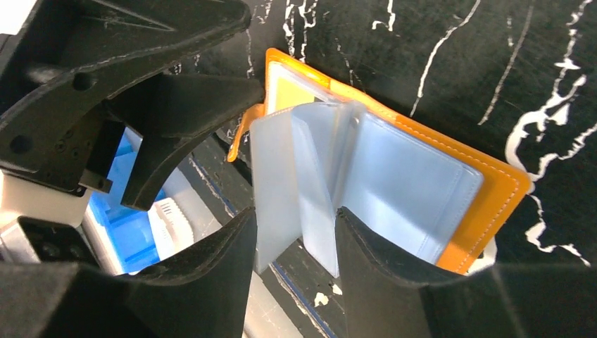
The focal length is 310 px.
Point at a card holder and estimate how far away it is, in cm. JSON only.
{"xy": [349, 162], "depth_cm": 17.0}
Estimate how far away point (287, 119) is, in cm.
15.1
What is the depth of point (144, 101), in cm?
20.4
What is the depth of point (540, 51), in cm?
9.8
